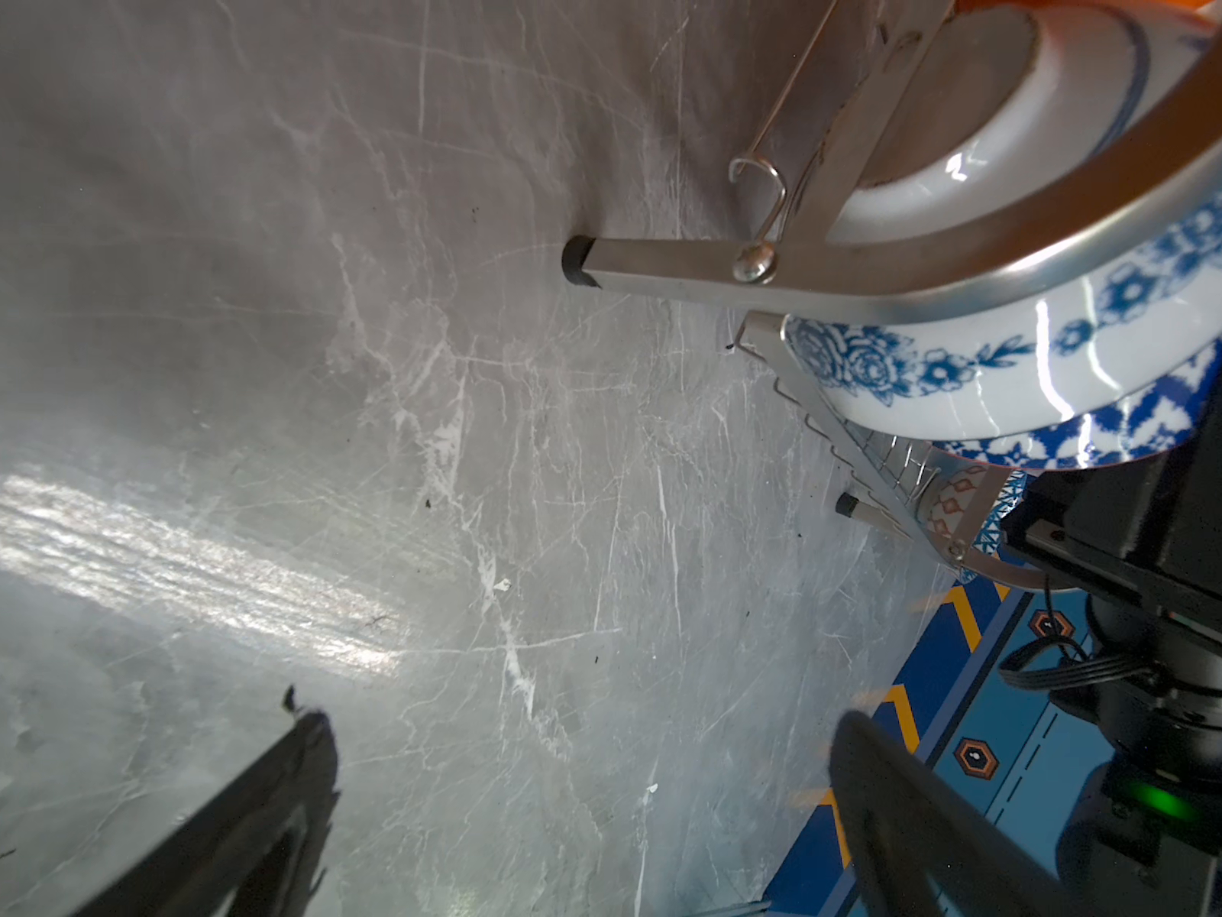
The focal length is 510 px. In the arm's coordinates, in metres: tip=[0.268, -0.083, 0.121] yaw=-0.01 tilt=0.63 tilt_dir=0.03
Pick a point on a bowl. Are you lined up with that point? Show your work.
Bowl: pixel (1005, 371)
Where the gripper would land if it went straight down: (387, 490)
Offset right in the picture ~ 0.112 m
Offset up in the picture ~ 0.050 m
Picture right, in the arm's axes = (cos(yaw), sin(yaw)) = (cos(-0.01), sin(-0.01)) = (1.000, -0.010)
Picture up, in the arm's axes = (-sin(yaw), cos(yaw)) = (0.010, 1.000)
Move = offset right * picture right + offset up * picture up = 0.112 * (1.000, -0.010) + 0.050 * (0.010, 1.000) = (0.113, 0.049) m
Target = tip + move = (0.268, -0.083) + (0.113, 0.049) = (0.381, -0.034) m
Distance to move = sqrt(0.113**2 + 0.049**2) = 0.123 m
Lined up (within 0.02 m)? 0.123 >= 0.02, so no
